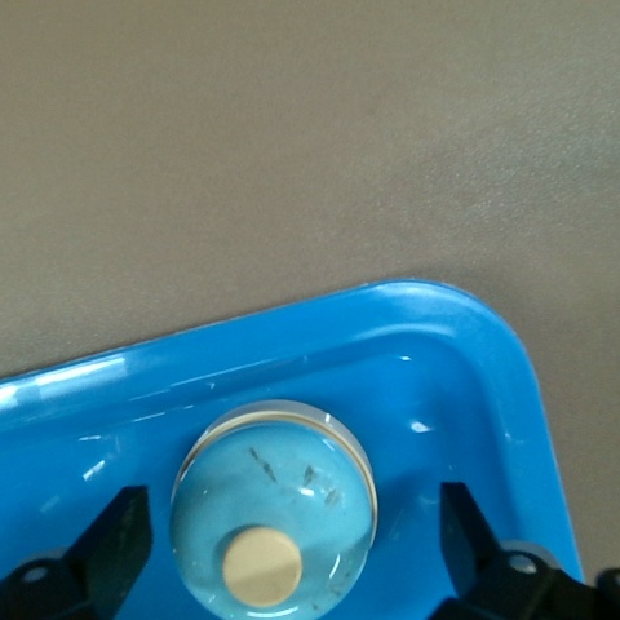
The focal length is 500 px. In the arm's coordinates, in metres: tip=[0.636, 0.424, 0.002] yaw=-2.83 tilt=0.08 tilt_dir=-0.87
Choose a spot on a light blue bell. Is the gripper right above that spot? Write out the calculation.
Light blue bell: at (279, 509)
Going straight down, the gripper lands at: (294, 494)
Error right in the picture ≈ -0.001 m
Error up in the picture ≈ 0.010 m (as if seen from straight overhead; perspective puts the point's pixel below the landing spot)
Picture right, in the arm's axes = (cos(yaw), sin(yaw)) = (cos(-2.83), sin(-2.83)) = (-0.952, -0.307)
Picture up, in the arm's axes = (-sin(yaw), cos(yaw)) = (0.307, -0.952)
Move = error right × picture right + error up × picture up = -0.001 × (-0.952, -0.307) + 0.010 × (0.307, -0.952) = (0.004, -0.009) m
Goal = tip + move = (0.636, 0.424) + (0.004, -0.009) = (0.640, 0.415) m
Length of the move = √(0.004² + (-0.009)²) = 0.010 m
Lined up (within 0.02 m)? 0.010 < 0.02, so yes
